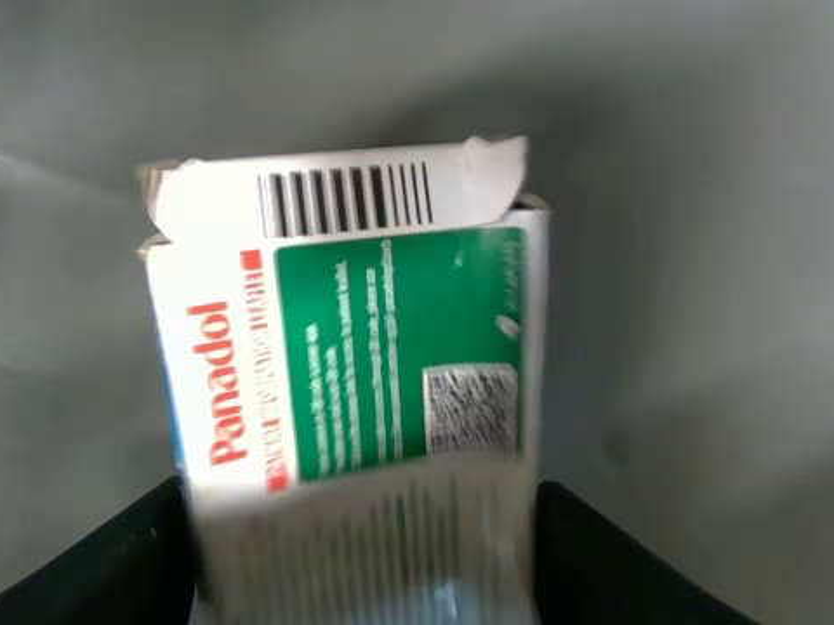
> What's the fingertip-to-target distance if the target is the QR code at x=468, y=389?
The Euclidean distance from the gripper fingertips to the QR code at x=468, y=389 is 0.036 metres.
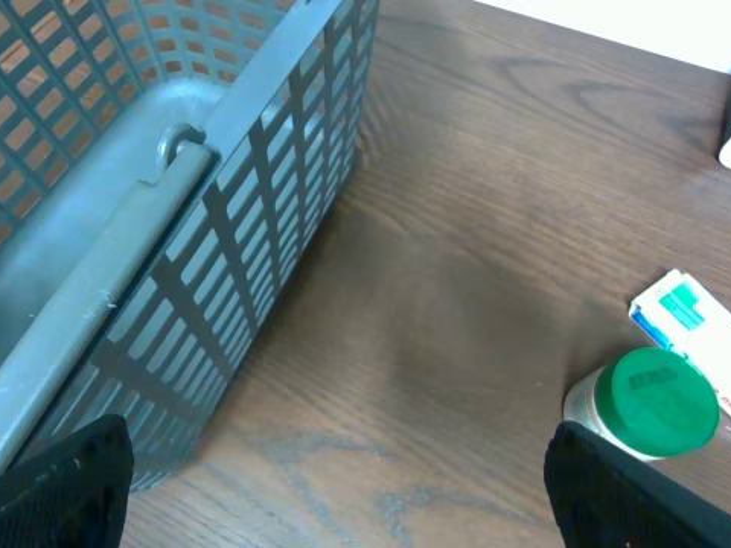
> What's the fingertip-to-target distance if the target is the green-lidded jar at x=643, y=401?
The Euclidean distance from the gripper fingertips to the green-lidded jar at x=643, y=401 is 0.285 metres.
